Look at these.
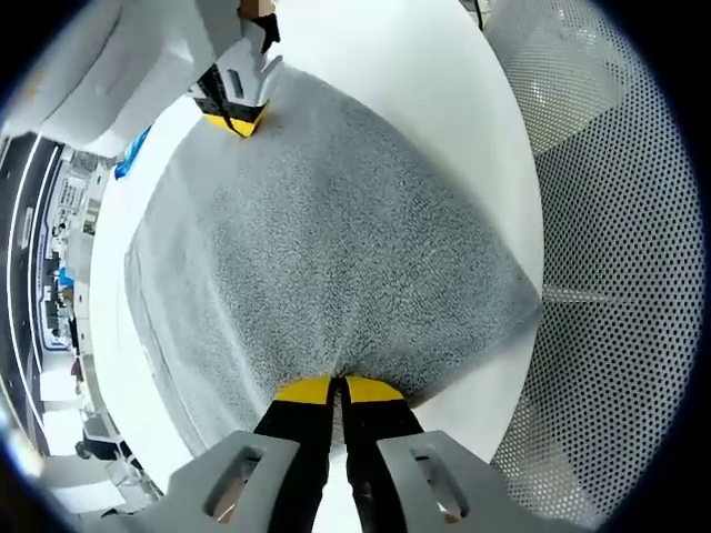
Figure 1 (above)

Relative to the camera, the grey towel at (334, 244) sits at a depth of 12.7 centimetres.
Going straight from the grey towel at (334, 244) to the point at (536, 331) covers 12.1 centimetres.
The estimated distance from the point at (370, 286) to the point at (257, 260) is 7.5 centimetres.
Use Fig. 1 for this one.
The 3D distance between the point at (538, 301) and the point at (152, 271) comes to 35.5 centimetres.
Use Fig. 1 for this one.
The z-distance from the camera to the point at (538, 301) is 8.9 centimetres.
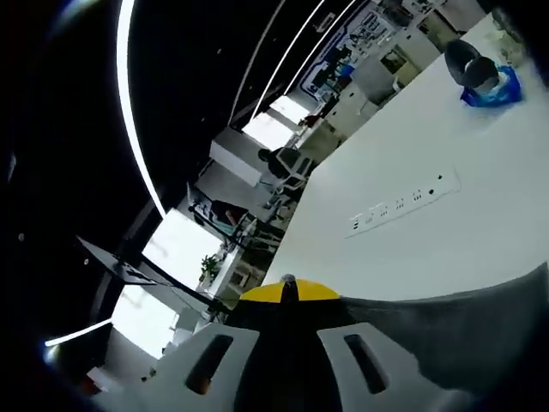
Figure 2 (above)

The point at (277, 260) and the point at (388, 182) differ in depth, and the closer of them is the point at (388, 182).
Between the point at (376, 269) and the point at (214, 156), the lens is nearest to the point at (376, 269).
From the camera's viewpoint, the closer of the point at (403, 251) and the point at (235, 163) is the point at (403, 251).
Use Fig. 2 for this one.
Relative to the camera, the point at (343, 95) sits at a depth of 216.0 centimetres.
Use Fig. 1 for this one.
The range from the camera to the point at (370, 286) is 11.8 centimetres.
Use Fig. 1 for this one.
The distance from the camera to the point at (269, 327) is 13.5 centimetres.
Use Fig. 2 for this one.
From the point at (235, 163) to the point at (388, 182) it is 452.3 centimetres.
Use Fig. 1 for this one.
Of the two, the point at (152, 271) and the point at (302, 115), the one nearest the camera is the point at (302, 115).
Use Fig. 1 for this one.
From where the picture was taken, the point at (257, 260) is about 14.4 centimetres away.
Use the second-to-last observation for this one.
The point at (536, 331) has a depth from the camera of 8.9 centimetres.
